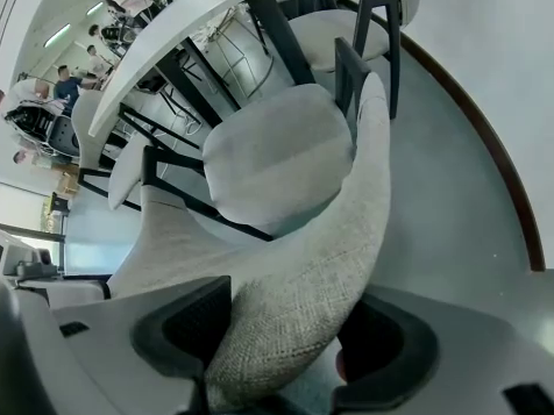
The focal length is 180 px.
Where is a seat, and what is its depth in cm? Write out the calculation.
Location: (276, 154)
Opposite edges: (212, 200), (346, 122)
Apparent span = sqrt((346 - 212)^2 + (200 - 122)^2) = 155 px
Real span ≈ 42.0 cm
Distance from the camera = focal length * real span / apparent span = 180 * 42.0 / 155 = 48.8 cm
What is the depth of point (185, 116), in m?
1.322
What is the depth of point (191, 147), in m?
1.206
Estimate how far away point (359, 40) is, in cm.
35.8
